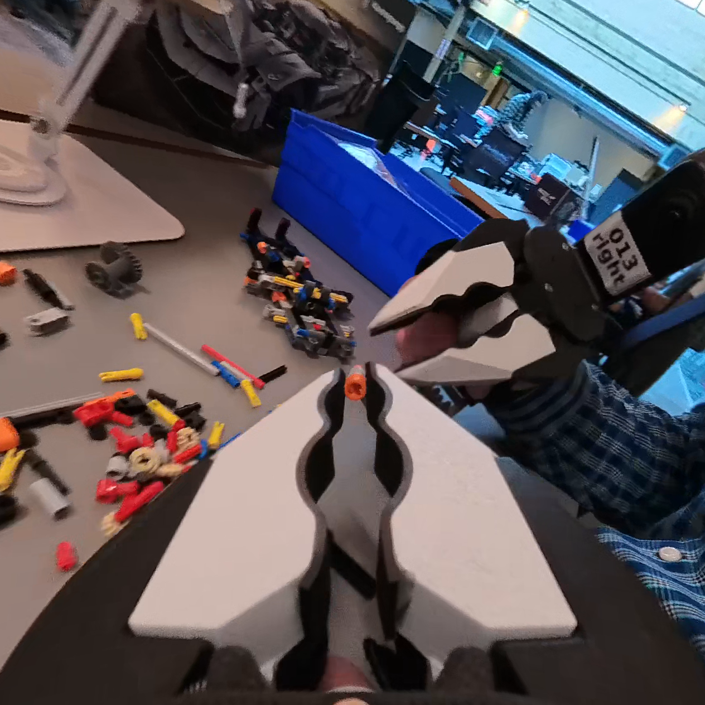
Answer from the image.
Point (671, 477) or point (9, 407), which one's closer?
a: point (671, 477)
b: point (9, 407)

b

The partly built assembly seen at (300, 300) or point (141, 539), which one's closer?
a: point (141, 539)
b: the partly built assembly seen at (300, 300)

a

Point (152, 258) or point (347, 168), which one's closer?
a: point (152, 258)
b: point (347, 168)

a

Point (683, 260) or point (553, 410), which one's closer?
a: point (683, 260)
b: point (553, 410)

a

Distance of point (152, 258) relative to the partly built assembly seen at (300, 300)?
a: 2 in
b: 5 in

b

